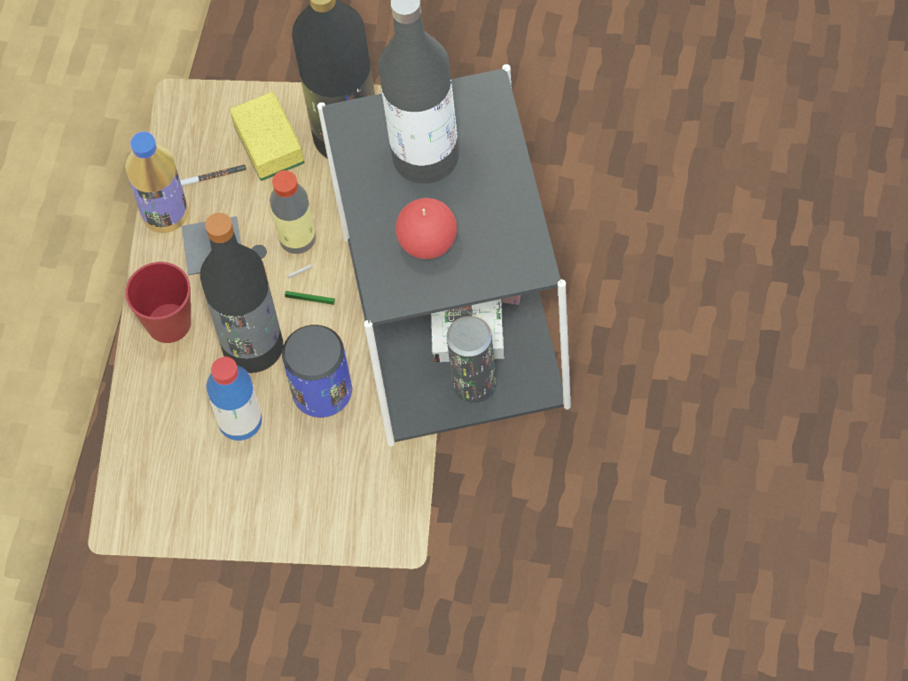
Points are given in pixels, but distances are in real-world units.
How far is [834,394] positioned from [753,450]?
124mm

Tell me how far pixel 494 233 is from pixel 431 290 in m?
0.10

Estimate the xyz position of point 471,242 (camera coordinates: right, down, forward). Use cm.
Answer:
(1.9, -10.9, 286.8)

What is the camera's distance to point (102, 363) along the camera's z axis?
4.00 metres

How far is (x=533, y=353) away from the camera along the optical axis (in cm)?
314.1

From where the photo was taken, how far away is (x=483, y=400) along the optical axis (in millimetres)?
3108

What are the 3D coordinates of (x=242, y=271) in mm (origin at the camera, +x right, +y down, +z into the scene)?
(-243, -79, 2974)

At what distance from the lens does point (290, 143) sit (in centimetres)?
325.9

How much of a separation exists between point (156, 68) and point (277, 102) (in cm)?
100.4

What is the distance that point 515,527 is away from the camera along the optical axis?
3046 millimetres

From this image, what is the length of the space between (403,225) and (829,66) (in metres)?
0.76

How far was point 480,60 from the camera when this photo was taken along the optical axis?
3348 mm

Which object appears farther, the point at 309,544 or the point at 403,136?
the point at 309,544

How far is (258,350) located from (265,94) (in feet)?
1.23

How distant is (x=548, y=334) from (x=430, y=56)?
538 millimetres

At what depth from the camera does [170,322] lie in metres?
3.12

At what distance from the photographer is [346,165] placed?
2923mm

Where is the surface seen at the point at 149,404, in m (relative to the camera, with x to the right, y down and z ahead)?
(-0.371, 0.078, 3.148)

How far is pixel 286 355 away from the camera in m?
3.04

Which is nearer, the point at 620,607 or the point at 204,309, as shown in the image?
the point at 620,607
